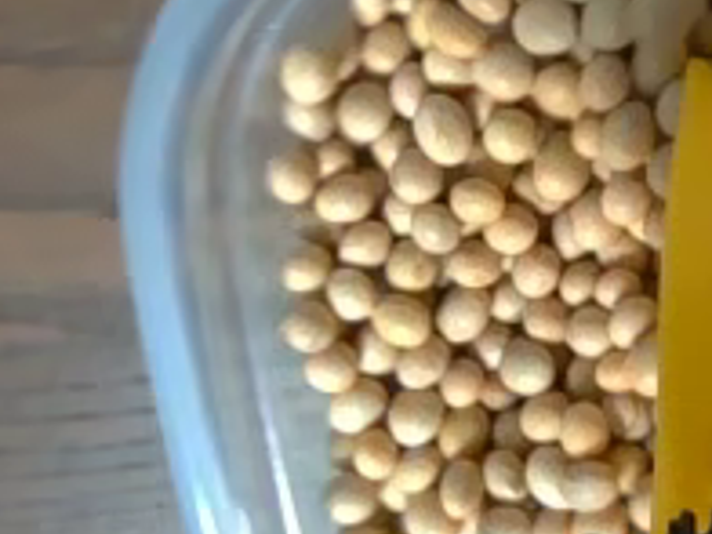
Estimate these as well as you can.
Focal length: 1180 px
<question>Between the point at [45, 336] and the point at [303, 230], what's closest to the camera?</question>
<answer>point at [303, 230]</answer>
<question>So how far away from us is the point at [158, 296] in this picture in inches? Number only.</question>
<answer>5.1</answer>
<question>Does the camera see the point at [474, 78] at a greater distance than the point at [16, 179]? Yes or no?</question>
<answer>no</answer>
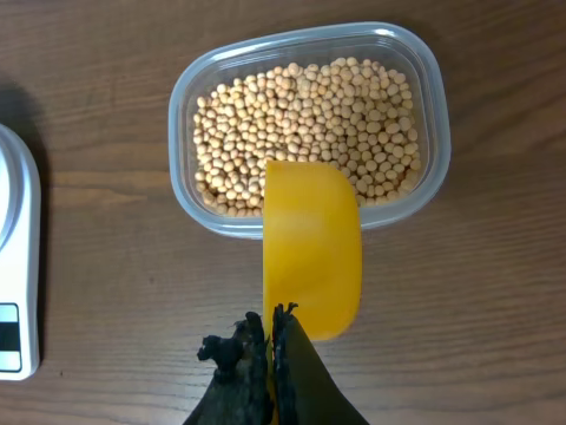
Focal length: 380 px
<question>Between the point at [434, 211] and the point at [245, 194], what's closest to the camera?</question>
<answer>point at [245, 194]</answer>
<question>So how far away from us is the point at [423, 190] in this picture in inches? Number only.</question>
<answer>8.1</answer>
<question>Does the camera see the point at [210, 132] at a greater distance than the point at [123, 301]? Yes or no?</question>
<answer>no</answer>
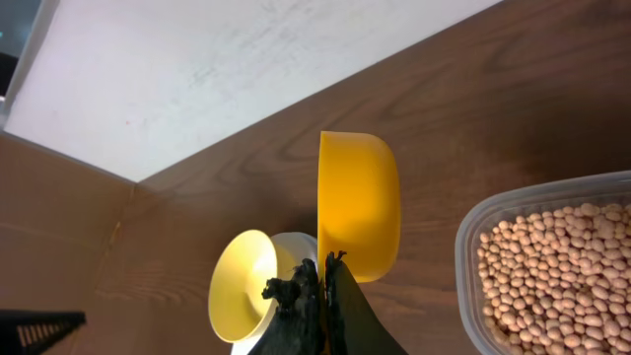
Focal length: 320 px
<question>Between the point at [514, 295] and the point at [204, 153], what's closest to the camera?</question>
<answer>point at [514, 295]</answer>
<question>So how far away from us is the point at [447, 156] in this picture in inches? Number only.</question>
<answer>13.5</answer>
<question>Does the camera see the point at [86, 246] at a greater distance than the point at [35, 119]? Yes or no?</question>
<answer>yes</answer>
